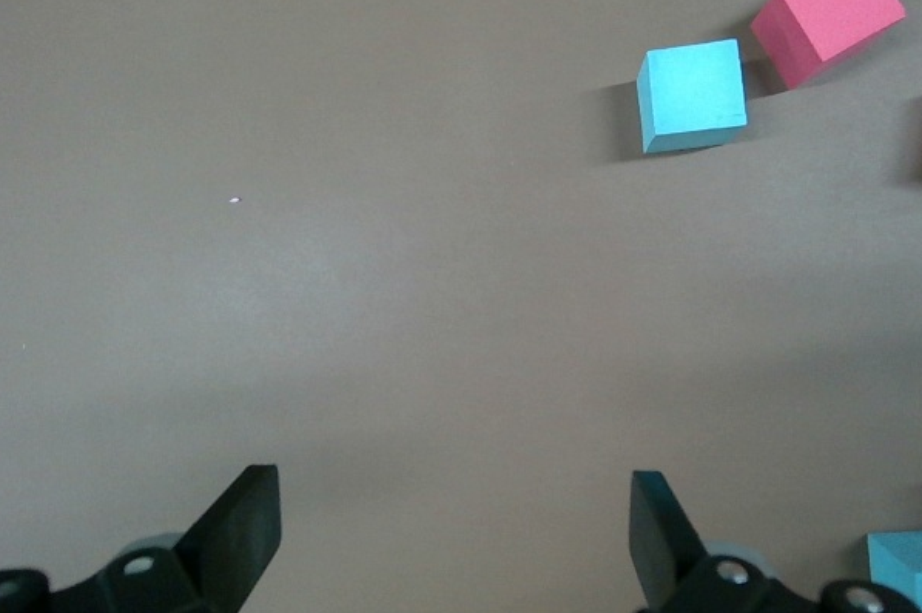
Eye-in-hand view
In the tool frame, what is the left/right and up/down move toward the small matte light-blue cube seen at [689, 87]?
right: 143 mm, up: 168 mm
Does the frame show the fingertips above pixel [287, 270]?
no
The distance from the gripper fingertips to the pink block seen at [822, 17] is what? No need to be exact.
400 mm
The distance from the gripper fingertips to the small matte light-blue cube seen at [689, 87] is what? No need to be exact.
338 mm
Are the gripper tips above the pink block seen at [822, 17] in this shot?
no
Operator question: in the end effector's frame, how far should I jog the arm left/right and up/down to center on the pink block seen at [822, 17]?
right: 229 mm, up: 212 mm
